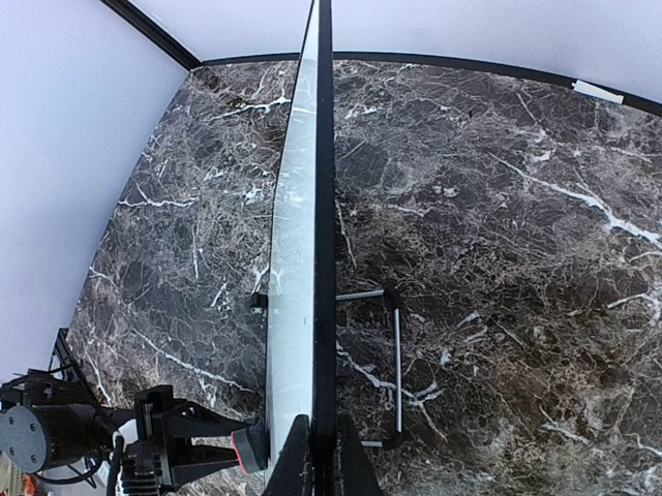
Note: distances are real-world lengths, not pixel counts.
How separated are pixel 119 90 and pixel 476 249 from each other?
0.767 metres

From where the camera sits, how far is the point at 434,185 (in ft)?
1.160

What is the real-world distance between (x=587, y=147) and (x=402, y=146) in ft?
0.678

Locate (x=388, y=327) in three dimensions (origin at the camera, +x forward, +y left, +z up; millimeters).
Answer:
(334, -64, -76)

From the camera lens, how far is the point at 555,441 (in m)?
0.227

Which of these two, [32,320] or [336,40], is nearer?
[336,40]

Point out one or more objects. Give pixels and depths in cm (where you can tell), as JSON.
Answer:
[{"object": "thin wire stand", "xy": [398, 362]}, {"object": "whiteboard", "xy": [295, 259]}, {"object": "eraser", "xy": [249, 451], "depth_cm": 25.3}]

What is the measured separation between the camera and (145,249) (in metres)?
0.574

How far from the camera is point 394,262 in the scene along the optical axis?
0.351 metres

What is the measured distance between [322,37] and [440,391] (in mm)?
291

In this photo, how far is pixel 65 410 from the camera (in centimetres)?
24.1

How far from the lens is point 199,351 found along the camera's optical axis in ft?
1.453

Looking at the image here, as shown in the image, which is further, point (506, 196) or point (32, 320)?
point (32, 320)

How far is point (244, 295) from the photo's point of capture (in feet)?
1.419

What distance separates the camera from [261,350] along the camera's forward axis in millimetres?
396

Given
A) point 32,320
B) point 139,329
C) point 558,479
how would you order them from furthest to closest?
1. point 32,320
2. point 139,329
3. point 558,479

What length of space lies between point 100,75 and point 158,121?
187 mm

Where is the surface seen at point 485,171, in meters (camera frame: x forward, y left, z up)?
(0.331, -0.168, 0.080)
